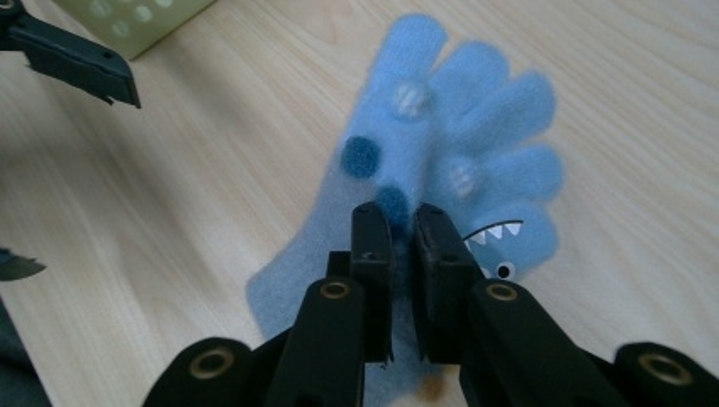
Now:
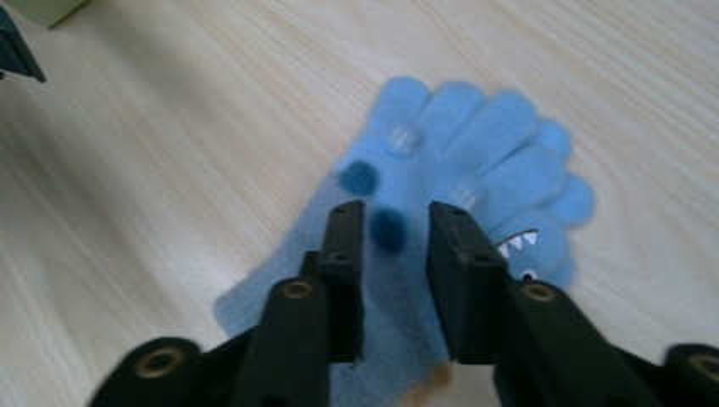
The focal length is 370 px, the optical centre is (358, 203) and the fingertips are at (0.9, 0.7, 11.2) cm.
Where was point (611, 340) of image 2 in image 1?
[573, 337]
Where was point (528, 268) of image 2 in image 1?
[505, 261]
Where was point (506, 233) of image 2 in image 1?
[489, 220]
